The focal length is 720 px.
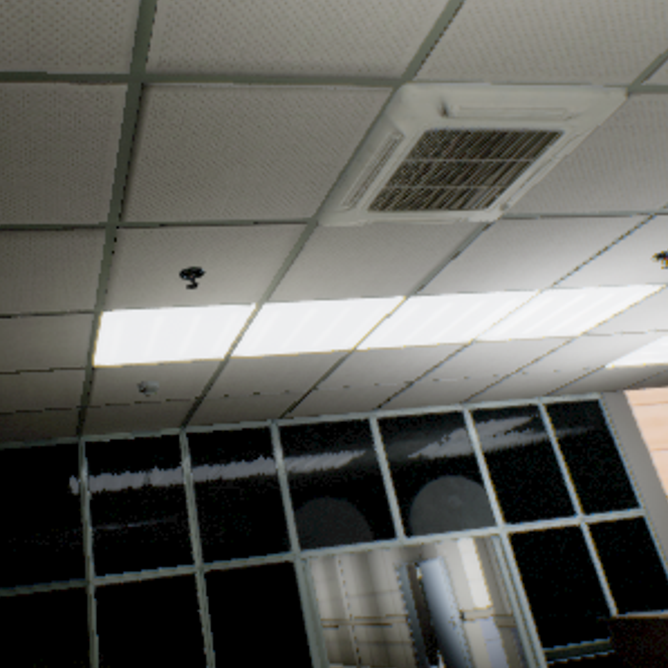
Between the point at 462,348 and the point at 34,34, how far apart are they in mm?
4743

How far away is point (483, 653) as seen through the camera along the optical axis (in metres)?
14.2

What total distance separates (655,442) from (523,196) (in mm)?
5964

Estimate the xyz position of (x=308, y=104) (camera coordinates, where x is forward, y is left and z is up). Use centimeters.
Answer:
(267, 11, 87)

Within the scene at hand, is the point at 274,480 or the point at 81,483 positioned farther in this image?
the point at 274,480

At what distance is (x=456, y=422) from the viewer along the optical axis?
8156 mm

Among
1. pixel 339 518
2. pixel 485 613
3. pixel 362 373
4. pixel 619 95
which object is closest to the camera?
pixel 619 95

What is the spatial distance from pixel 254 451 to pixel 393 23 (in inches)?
213

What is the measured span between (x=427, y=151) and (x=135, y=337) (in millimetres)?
2338

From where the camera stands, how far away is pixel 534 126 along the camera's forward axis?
122 inches

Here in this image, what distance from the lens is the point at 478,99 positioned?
112 inches

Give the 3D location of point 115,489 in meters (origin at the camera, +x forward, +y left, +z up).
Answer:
(6.59, 2.06, -1.44)

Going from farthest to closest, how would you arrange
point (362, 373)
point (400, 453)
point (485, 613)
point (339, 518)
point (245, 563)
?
point (485, 613) > point (400, 453) > point (339, 518) > point (245, 563) > point (362, 373)

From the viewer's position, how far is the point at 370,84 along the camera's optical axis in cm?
267

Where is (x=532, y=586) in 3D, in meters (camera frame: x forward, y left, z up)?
(7.77, -1.79, -2.37)

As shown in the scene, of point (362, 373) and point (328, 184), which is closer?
point (328, 184)

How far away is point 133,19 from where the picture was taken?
80.5 inches

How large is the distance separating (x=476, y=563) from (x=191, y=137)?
13423mm

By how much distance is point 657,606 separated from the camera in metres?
8.18

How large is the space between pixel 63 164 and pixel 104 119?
319 millimetres

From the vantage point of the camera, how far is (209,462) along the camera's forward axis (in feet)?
23.0

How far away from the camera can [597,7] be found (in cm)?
257

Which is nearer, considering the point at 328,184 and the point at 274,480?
the point at 328,184
